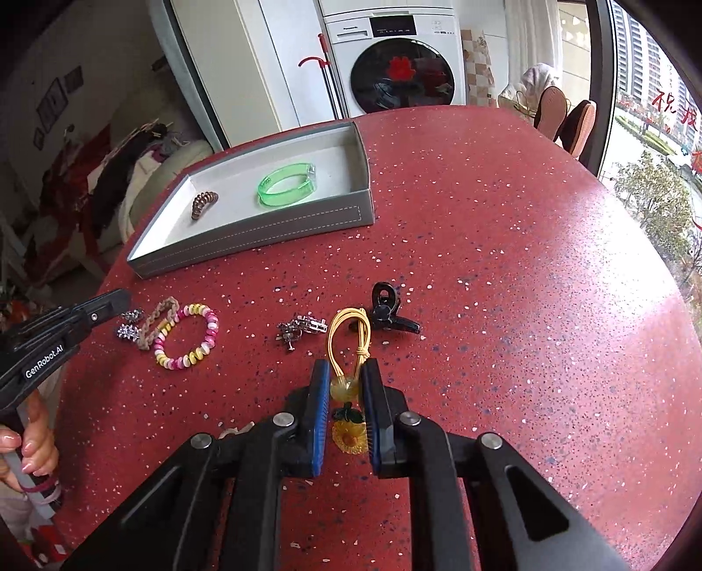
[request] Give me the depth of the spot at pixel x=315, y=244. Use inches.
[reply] It's 9.1 inches away.
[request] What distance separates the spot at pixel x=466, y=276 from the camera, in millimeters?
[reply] 179 millimeters.
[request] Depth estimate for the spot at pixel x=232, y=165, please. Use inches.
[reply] About 14.4 inches.
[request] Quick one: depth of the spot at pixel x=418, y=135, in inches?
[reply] 13.3 inches.
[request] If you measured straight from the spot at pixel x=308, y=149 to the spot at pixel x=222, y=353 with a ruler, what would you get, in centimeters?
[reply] That's roughly 31.7 centimeters.
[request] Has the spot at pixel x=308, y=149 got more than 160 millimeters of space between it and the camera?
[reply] yep
